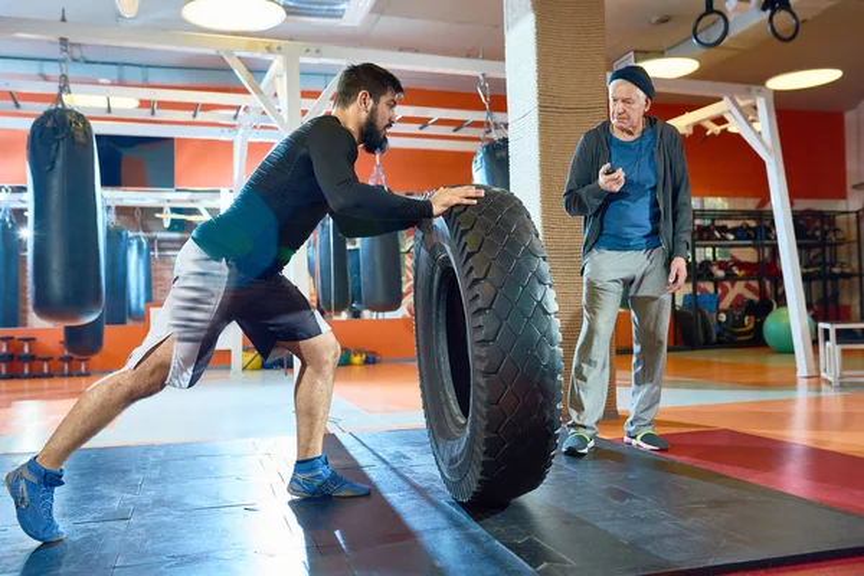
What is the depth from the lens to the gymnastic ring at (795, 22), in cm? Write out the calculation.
Opposite edges: (783, 4), (783, 42)
Actual size parallel to the image plane ≈ 25.4 cm
Size in the image = 42 - 4 = 38 px
Focal length ≈ 740 px
Depth = focal length · actual size / size in the image = 740 · 25.4 / 38 = 494.6 cm
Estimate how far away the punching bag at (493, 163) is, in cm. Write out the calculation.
Opposite edges: (503, 137), (503, 189)
Actual size parallel to the image plane ≈ 38.6 cm
Size in the image = 189 - 137 = 52 px
Depth = focal length · actual size / size in the image = 740 · 38.6 / 52 = 549.3 cm
